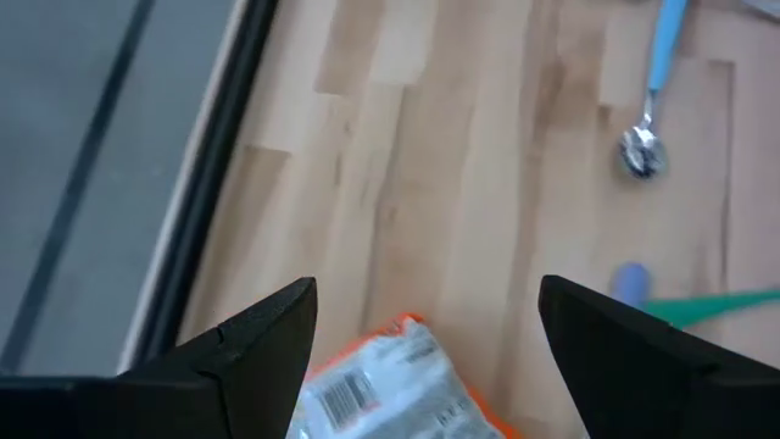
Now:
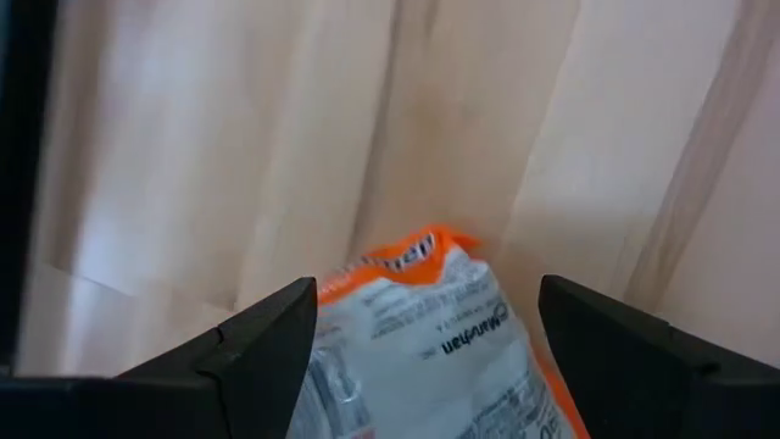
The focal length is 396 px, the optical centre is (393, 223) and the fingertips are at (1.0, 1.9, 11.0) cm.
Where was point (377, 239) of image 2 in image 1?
[375, 323]
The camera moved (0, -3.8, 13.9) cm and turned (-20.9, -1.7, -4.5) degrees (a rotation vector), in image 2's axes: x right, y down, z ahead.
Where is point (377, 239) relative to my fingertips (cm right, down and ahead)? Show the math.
In image 1: (375, 323)
Lens distortion: small
Corrected for the turn = (375, 323) rotated by (20.9, 1.7, 4.5) degrees = (385, 175)
Disparity in y = 175 - 239 = -64 px
Pixels from centre = 175 - 223 = -48 px
Depth = (focal length × move down - pixels from centre × move ahead) / disparity = (396 × (-3.8) - (-48) × 13.9) / (-64) = (-1504.8 - (-667.2)) / (-64) = -837.6 / (-64) = 13.1 cm
Right of the camera = (x - centre x) × depth / focal length = (377 - 393) × 13.1 / 396 = -0.5 cm
Down from the camera = (y - centre y) × depth / focal length = (239 - 223) × 13.1 / 396 = 0.5 cm
From the fingertips = (right, down, depth) - fingertips = (-0.5, 0.5, 13.1) - (1.0, 1.9, 11.0) = (-1.5, -1.4, 2.1) cm
Between the fingers? no
